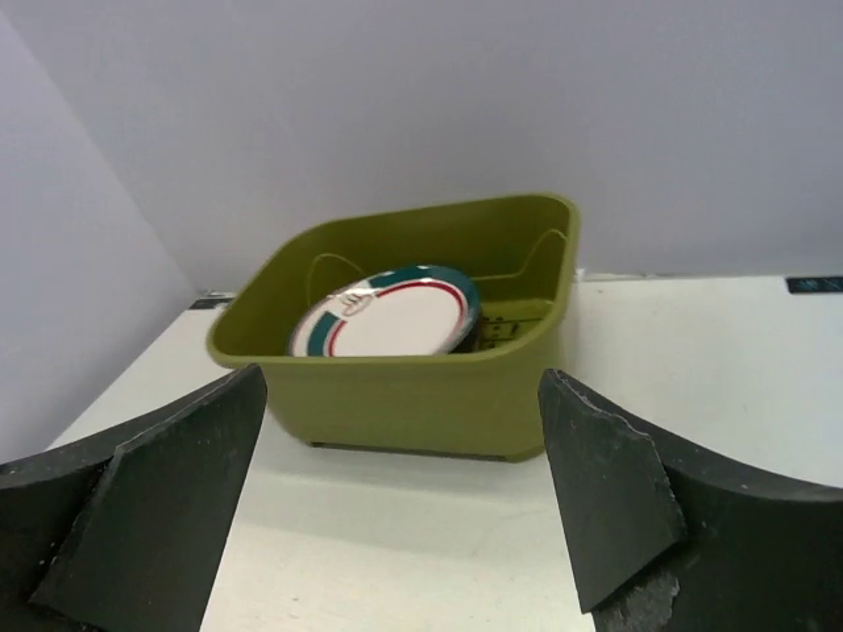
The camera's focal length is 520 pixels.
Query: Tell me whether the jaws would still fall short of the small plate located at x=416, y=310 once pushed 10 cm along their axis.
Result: yes
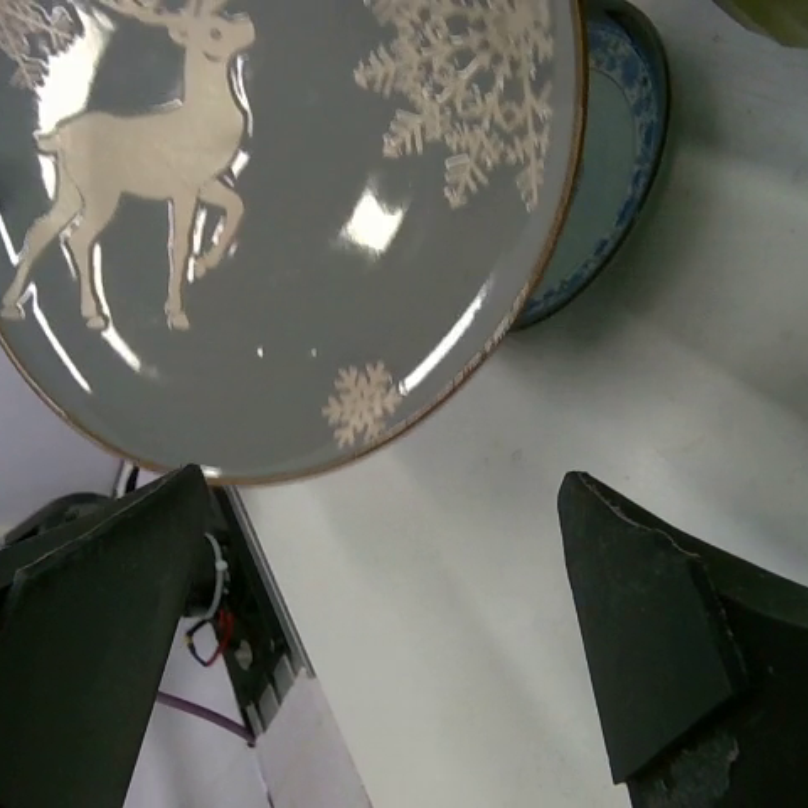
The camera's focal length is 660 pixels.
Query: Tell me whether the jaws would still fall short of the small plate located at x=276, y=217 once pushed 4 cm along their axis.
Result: yes
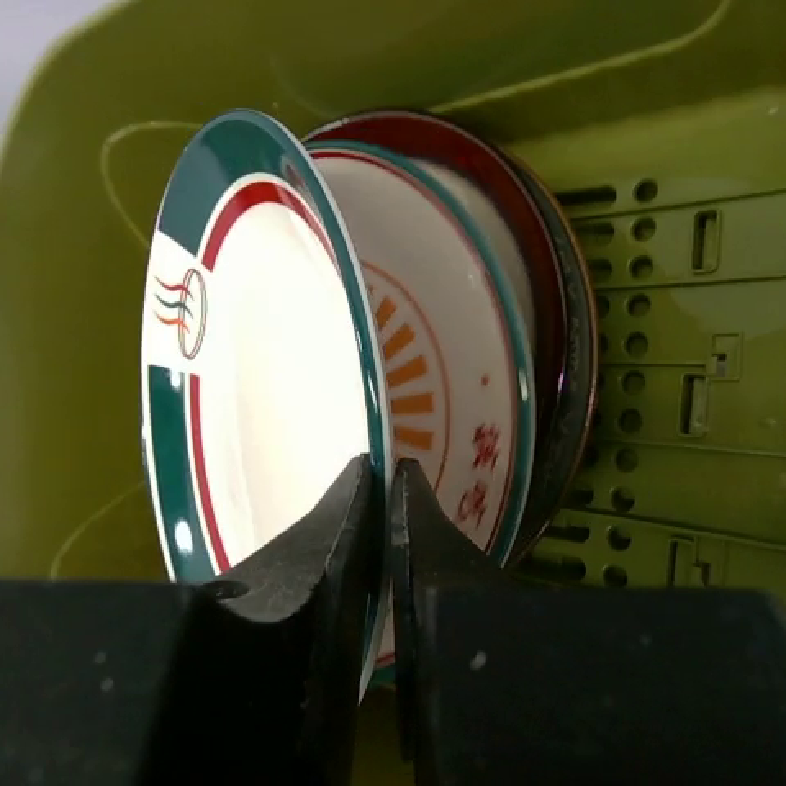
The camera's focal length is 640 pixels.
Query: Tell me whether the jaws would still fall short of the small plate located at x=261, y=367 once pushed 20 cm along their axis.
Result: no
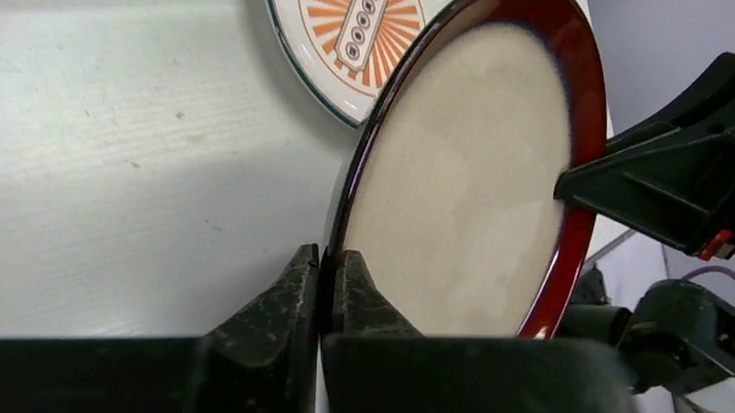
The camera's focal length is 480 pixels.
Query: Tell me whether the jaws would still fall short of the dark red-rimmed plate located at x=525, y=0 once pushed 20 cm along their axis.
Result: no
